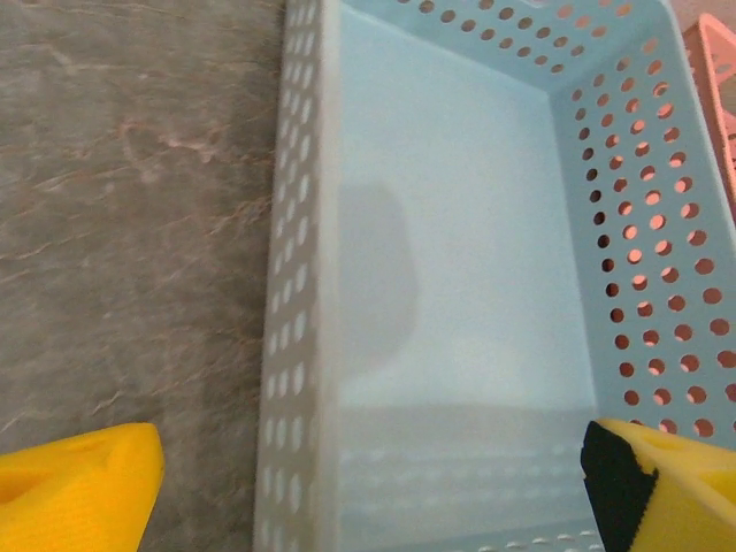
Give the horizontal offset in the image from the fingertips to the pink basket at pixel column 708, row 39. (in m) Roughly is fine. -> Right by 0.22 m
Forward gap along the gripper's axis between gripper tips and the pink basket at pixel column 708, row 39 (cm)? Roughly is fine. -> 26 cm
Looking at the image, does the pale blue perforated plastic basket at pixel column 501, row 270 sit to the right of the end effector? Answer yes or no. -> Yes
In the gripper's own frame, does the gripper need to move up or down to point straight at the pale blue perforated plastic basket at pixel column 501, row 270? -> Down
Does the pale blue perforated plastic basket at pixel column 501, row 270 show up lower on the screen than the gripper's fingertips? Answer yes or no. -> No
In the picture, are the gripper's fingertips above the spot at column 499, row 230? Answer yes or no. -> No
